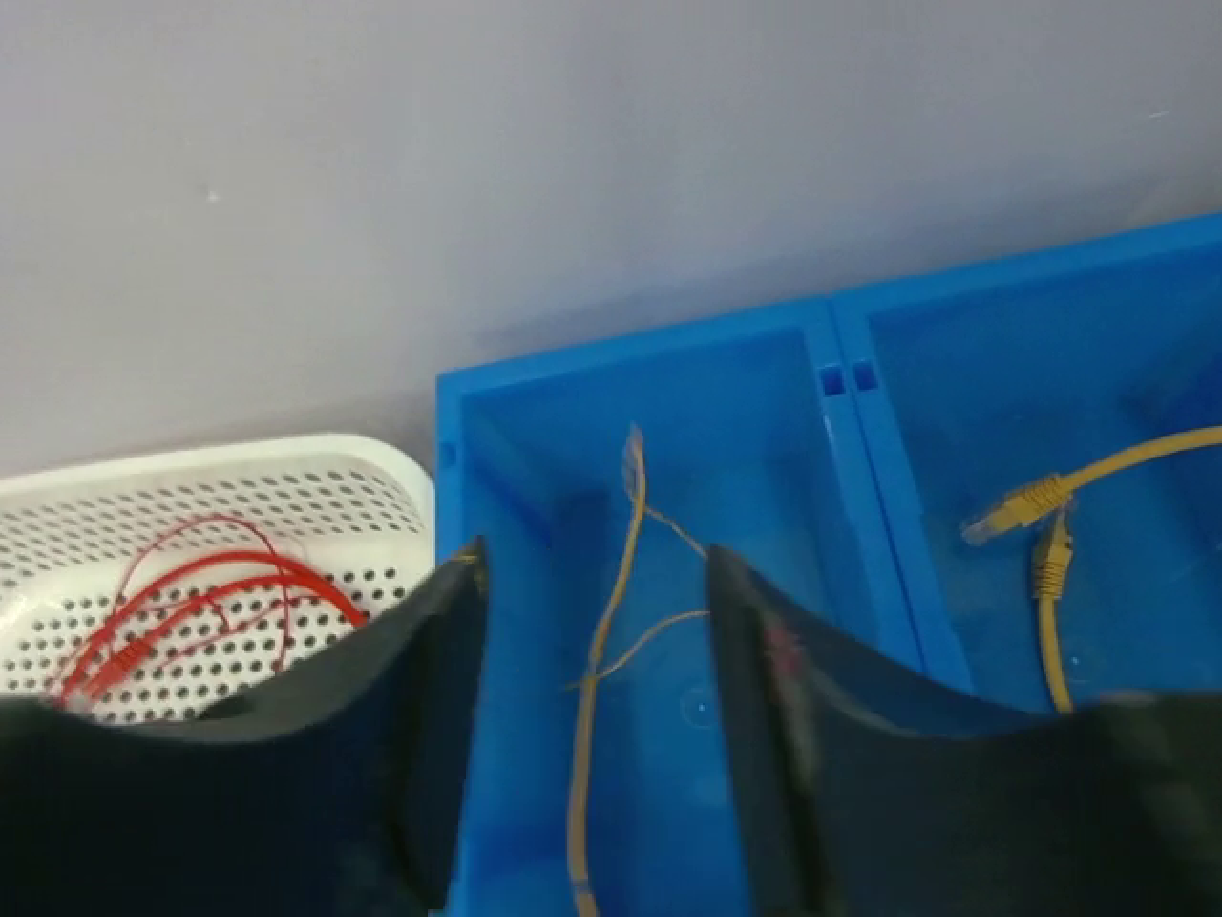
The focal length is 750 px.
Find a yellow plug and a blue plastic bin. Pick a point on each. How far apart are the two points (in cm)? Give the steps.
Yellow plug: pixel (1054, 549), depth ≈ 30.6 cm
Blue plastic bin: pixel (739, 405), depth ≈ 30.7 cm
Gap in the image plane ≈ 14.4 cm
Depth gap = 30.7 − 30.6 = 0.1 cm
Straight-line distance = √(gap in the image plane² + depth gap²) = √(14.4² + 0.1²) = 14.4 cm
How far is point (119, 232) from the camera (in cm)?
24.6
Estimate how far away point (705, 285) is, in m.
0.311
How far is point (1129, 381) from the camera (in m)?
0.310
